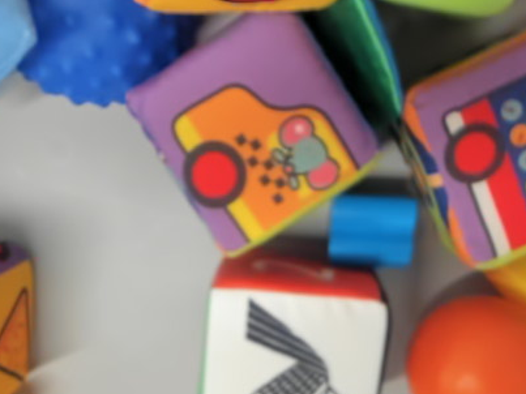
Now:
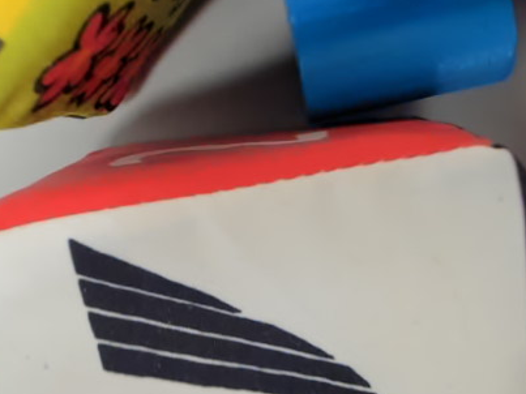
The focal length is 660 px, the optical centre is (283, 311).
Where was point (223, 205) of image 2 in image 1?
[298, 299]
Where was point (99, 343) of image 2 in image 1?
[247, 330]
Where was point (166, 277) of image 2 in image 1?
[274, 315]
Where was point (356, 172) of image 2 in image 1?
[339, 300]
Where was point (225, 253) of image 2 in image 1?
[294, 313]
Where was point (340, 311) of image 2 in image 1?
[323, 340]
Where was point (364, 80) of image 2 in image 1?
[353, 255]
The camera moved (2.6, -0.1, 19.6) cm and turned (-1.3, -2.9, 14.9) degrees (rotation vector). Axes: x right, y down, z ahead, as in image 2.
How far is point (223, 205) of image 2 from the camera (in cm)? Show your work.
In image 1: (298, 299)
Lens distortion: small
Corrected for the turn = (298, 299) rotated by (1.3, 2.9, -14.9) degrees = (326, 276)
Disparity in x = 326 - 223 = 103 px
Pixels from centre = 326 - 283 = 43 px
Depth = (focal length * move right - pixels from centre * move ahead) / disparity = (660 * 2.6 - 43 * 19.6) / 103 = (1716 - 842.8) / 103 = 873.2 / 103 = 8.5 cm
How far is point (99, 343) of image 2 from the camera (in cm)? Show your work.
In image 1: (247, 330)
Lens distortion: small
Corrected for the turn = (247, 330) rotated by (1.3, 2.9, -14.9) degrees = (284, 319)
Disparity in x = 284 - 99 = 185 px
Pixels from centre = 284 - 283 = 1 px
Depth = (focal length * move right - pixels from centre * move ahead) / disparity = (660 * 2.6 - 1 * 19.6) / 185 = (1716 - 19.6) / 185 = 1696.4 / 185 = 9.2 cm
